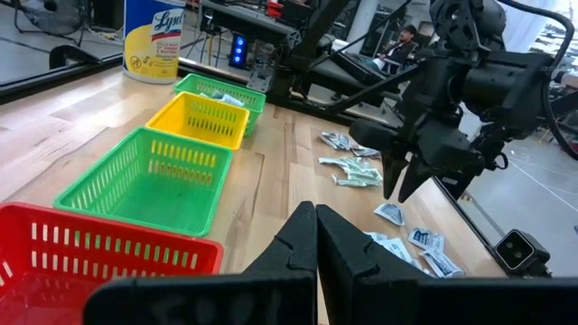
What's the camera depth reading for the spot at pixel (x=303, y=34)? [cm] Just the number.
66.8
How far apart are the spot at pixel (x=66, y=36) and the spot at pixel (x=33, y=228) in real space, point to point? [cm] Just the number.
379.6
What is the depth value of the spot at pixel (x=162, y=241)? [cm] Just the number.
21.7
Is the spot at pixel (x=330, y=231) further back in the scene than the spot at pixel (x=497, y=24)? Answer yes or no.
No
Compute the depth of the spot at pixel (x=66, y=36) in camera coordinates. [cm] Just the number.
300.6
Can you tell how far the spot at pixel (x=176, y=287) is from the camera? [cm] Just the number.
3.5
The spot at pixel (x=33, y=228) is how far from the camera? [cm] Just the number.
20.7
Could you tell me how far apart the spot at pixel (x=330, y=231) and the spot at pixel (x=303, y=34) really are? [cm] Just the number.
66.6
